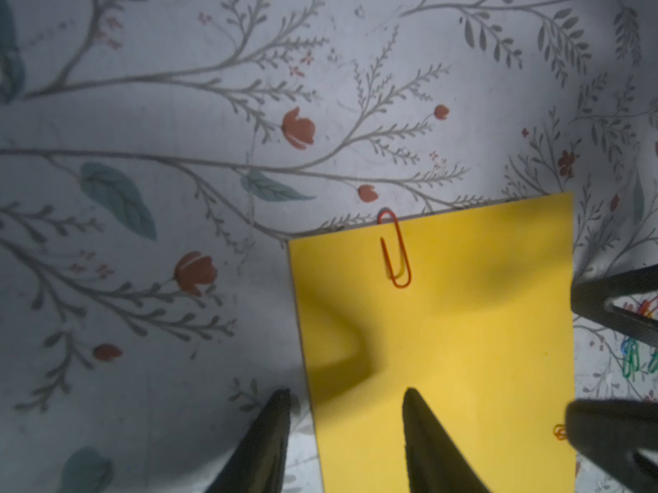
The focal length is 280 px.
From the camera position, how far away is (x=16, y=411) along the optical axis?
0.077 meters

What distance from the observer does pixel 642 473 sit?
7.5 centimetres

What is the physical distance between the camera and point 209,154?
0.279 ft

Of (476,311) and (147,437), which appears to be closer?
(147,437)

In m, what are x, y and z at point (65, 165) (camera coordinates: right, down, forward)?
(-0.068, -0.020, 0.075)

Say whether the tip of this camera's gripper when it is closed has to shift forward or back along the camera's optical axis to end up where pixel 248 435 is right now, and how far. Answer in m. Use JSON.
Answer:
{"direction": "back", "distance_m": 0.021}

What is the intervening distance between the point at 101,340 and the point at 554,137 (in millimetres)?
196

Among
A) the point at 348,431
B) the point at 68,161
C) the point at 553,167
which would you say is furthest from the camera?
the point at 553,167

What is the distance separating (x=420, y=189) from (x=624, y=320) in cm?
13.0

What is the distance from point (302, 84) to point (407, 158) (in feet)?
0.149

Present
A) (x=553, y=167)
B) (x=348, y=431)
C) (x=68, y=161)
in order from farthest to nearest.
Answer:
(x=553, y=167), (x=348, y=431), (x=68, y=161)

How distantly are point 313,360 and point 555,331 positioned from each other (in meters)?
0.134

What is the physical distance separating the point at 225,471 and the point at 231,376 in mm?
32

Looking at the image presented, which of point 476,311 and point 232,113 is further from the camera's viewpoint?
point 476,311

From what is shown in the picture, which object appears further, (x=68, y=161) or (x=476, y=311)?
(x=476, y=311)

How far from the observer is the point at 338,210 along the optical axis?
99 mm

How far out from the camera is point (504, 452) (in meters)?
0.139

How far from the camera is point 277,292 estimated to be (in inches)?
3.76

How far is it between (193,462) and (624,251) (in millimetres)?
239

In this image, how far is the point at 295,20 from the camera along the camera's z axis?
0.089 metres

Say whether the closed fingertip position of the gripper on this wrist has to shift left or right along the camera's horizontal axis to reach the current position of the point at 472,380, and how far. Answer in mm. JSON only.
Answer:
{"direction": "right", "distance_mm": 63}

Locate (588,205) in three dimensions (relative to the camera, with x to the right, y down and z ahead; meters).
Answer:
(0.140, -0.021, 0.142)

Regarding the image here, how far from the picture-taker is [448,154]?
0.111m

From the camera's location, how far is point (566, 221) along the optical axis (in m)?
0.137

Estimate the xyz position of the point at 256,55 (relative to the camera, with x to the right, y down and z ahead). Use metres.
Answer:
(-0.022, -0.055, 0.086)

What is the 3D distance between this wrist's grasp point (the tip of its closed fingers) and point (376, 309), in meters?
0.033

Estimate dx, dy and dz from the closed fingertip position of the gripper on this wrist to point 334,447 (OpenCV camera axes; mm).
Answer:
(-3, 23, 12)
